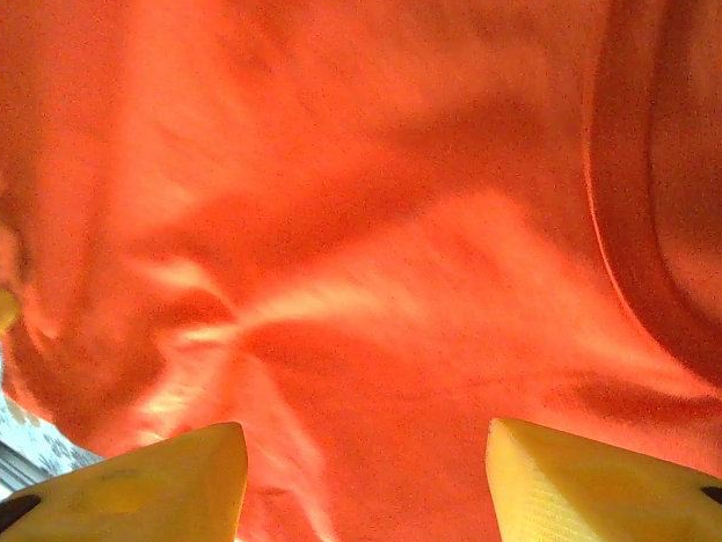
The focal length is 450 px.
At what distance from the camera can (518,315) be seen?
0.147 metres

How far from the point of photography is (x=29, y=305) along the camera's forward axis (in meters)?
0.353

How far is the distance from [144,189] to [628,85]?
0.219 metres

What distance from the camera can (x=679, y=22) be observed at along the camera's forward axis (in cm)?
10.6

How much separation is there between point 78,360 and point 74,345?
0.012m

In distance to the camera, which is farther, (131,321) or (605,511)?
(131,321)

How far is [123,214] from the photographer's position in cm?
25.3

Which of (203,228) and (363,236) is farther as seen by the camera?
(203,228)

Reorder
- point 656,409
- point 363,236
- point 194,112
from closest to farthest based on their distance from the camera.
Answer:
point 656,409, point 363,236, point 194,112

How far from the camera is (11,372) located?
38.9 centimetres

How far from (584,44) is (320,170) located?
9.5 centimetres

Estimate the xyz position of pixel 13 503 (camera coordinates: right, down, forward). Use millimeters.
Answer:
(-49, 33, 63)

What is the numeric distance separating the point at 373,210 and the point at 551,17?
79 millimetres

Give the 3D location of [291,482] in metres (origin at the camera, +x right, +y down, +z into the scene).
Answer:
(-0.037, 0.112, 0.239)

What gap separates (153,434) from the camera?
29.6cm

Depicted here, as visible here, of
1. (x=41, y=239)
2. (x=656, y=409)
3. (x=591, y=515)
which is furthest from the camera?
(x=41, y=239)

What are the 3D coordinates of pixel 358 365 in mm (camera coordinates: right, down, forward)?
(-1, 39, 189)

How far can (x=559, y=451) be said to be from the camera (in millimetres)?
75

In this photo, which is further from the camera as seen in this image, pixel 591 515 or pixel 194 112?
pixel 194 112

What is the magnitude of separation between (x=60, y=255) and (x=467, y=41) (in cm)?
29.9

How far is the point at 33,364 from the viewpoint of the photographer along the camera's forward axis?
370 millimetres

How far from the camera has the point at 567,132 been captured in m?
0.125

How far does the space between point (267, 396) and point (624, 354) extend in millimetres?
162
